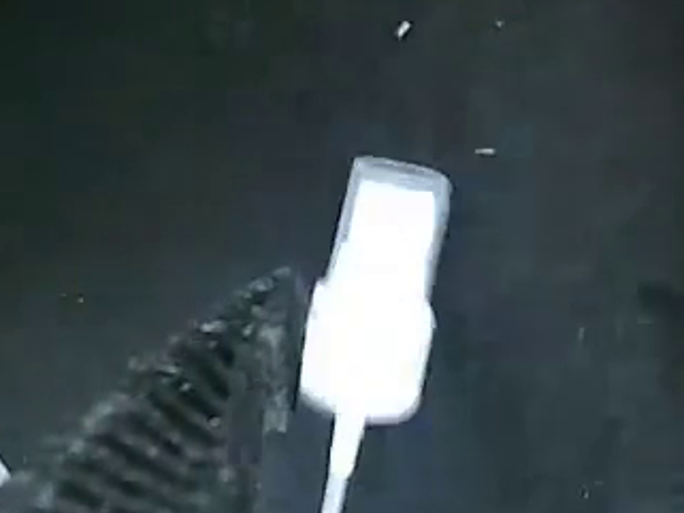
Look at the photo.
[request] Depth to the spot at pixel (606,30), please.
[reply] Roughly 17.1 cm from the viewpoint.
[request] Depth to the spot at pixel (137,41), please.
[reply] Roughly 17.2 cm from the viewpoint.
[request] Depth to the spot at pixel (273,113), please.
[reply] Roughly 17.6 cm from the viewpoint.
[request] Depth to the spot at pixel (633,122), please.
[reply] Roughly 17.6 cm from the viewpoint.
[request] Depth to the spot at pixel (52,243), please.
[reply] Roughly 18.3 cm from the viewpoint.
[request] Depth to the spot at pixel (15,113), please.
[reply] Roughly 17.5 cm from the viewpoint.
